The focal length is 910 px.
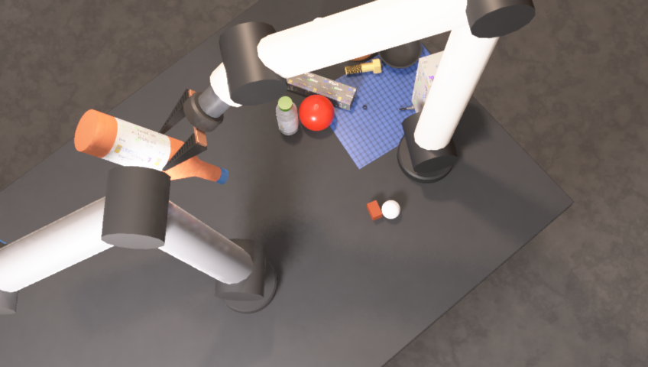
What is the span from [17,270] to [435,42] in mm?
1974

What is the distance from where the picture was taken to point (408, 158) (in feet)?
6.548

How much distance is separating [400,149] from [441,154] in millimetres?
145

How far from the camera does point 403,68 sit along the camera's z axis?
207.3 centimetres

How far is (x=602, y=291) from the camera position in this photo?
285.3 cm

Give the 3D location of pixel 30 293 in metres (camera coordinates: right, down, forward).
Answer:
(-0.629, 0.237, 1.958)

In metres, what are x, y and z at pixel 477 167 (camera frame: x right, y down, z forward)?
(0.342, -0.035, 2.023)

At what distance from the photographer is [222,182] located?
5.774 feet

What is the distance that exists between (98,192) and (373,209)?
60.9 cm

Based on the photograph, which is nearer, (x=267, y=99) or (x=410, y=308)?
(x=267, y=99)

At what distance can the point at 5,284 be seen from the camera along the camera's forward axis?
4.888 feet

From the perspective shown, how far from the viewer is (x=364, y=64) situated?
2077 millimetres

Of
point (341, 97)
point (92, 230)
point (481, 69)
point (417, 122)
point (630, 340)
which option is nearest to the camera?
point (92, 230)

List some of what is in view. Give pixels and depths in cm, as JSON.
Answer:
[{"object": "block", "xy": [374, 210], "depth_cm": 197.2}]

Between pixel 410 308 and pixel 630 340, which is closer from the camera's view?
pixel 410 308

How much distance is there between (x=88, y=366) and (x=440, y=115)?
0.898m

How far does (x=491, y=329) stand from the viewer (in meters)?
2.825

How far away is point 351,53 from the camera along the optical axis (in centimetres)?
143.3
